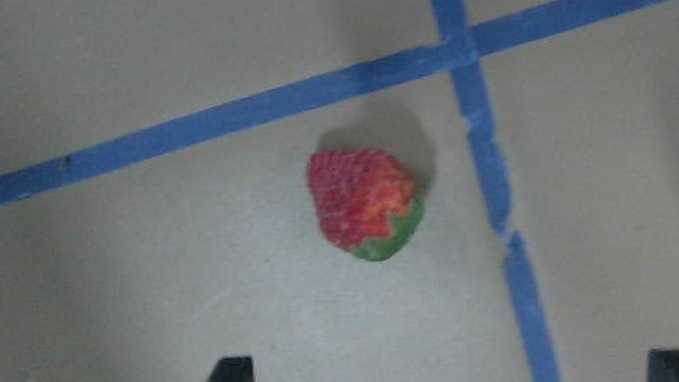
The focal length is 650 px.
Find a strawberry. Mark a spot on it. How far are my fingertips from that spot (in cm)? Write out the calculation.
Where the fingertips would meet: at (446, 369), depth ≈ 16.0 cm
Strawberry: at (370, 207), depth ≈ 18.6 cm
Ahead = object depth - fingertip depth = 18.6 - 16.0 = 2.6 cm
Right of the fingertips ≈ -2.0 cm
Down from the fingertips ≈ -3.7 cm
Straight-line distance = sqrt(ahead^2 + right^2 + down^2) = sqrt(2.6^2 + (-2.0)^2 + (-3.7)^2) = 4.9 cm
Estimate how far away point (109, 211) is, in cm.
22.2
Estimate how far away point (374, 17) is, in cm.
19.8
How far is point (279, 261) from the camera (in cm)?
22.1
